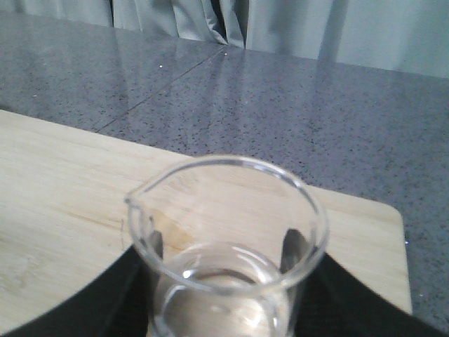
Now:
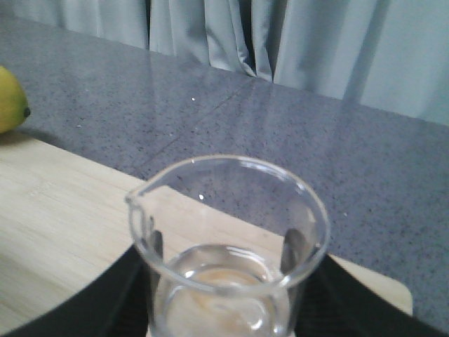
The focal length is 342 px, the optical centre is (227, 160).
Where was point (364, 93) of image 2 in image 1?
[339, 51]
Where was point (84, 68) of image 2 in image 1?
[42, 46]
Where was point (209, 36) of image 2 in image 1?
[175, 7]
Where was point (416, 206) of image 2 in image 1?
[399, 144]
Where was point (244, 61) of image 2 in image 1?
[213, 28]
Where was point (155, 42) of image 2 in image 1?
[119, 20]
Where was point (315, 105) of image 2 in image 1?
[289, 65]
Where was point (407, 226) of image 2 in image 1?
[392, 161]
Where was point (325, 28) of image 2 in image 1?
out of view
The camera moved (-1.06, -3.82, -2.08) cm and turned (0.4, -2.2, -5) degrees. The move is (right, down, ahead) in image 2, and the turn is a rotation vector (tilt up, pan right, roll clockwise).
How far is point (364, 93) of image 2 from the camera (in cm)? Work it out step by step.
Same point in image 1: (339, 51)
Lens distortion: small
Corrected for the turn = (339, 51) rotated by (-0.4, 2.2, 5) degrees = (363, 63)
Shift in y = 63 - 93 = -30 px
Pixels from centre = 63 - 160 = -97 px
Depth = (focal length · move down - pixels from centre · move ahead) / shift = (342 · (-3.82) - (-97) · (-2.08)) / (-30) = (-1306.44 - 201.76) / (-30) = -1508.2 / (-30) = 50.3 cm
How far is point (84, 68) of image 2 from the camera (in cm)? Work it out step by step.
Same point in image 1: (42, 46)
Lens distortion: small
Corrected for the turn = (42, 46) rotated by (-0.4, 2.2, 5) degrees = (69, 36)
Shift in y = 36 - 68 = -32 px
Pixels from centre = 36 - 160 = -124 px
Depth = (focal length · move down - pixels from centre · move ahead) / shift = (342 · (-3.82) - (-124) · (-2.08)) / (-32) = (-1306.44 - 257.92) / (-32) = -1564.36 / (-32) = 48.9 cm
